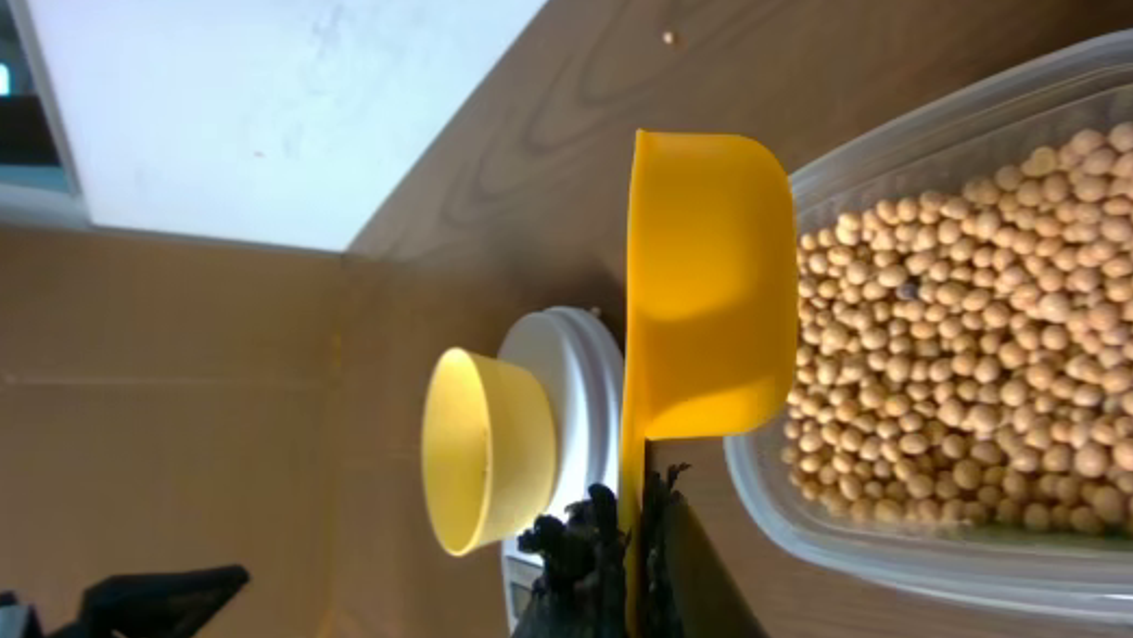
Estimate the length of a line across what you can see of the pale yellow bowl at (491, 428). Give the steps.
Actual size ≈ 9.9 cm
Edge pixels: (490, 359), (490, 541)
Size in pixels = 541 − 359 = 182 px
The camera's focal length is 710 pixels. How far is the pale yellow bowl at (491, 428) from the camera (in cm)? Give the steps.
Depth = focal length × actual size ÷ size in pixels = 710 × 9.9 ÷ 182 = 38.6 cm
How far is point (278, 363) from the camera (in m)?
1.10
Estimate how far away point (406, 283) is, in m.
0.84
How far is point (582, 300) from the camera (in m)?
0.47
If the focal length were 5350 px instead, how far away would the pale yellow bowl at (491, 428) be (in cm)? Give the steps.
Depth = focal length × actual size ÷ size in pixels = 5350 × 9.9 ÷ 182 = 291.0 cm
